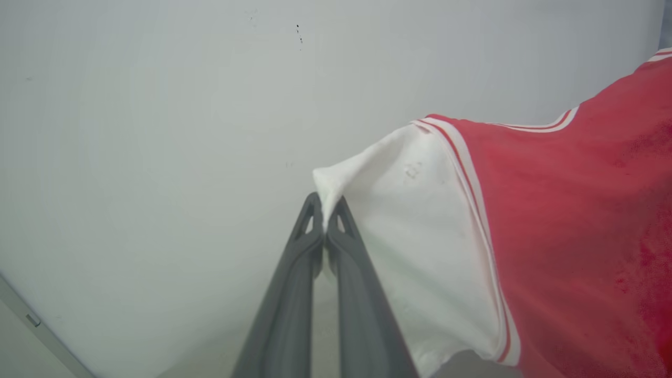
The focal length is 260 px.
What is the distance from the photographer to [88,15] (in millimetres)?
378

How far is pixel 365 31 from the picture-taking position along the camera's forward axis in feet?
1.77

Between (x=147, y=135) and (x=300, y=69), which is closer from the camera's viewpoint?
(x=147, y=135)

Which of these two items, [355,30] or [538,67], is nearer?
[355,30]

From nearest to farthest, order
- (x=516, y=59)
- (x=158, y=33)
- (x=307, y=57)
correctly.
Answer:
(x=158, y=33), (x=307, y=57), (x=516, y=59)

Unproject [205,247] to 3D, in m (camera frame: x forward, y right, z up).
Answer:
(0.566, -0.291, -0.149)

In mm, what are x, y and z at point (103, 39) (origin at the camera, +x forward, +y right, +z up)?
(391, -374, 226)

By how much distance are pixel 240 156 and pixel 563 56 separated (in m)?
0.85

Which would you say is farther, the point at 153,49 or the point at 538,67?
the point at 538,67

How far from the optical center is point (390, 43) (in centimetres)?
56.1

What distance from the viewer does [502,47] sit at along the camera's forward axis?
61.0 cm

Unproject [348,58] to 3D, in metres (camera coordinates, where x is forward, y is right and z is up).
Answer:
(0.549, 0.028, 0.261)

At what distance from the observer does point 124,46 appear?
40.3 cm

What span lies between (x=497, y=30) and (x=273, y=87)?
0.55 m

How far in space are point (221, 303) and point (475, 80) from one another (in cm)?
82.5

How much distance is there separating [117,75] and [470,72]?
718 mm

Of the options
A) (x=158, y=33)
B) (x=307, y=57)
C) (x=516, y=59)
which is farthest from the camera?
(x=516, y=59)

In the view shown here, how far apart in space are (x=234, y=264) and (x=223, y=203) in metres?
0.15

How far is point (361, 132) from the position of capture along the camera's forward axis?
0.60m

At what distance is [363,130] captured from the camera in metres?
0.60

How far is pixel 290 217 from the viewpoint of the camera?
2.006 ft

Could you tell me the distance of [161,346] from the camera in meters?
0.57

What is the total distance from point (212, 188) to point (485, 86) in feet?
2.26
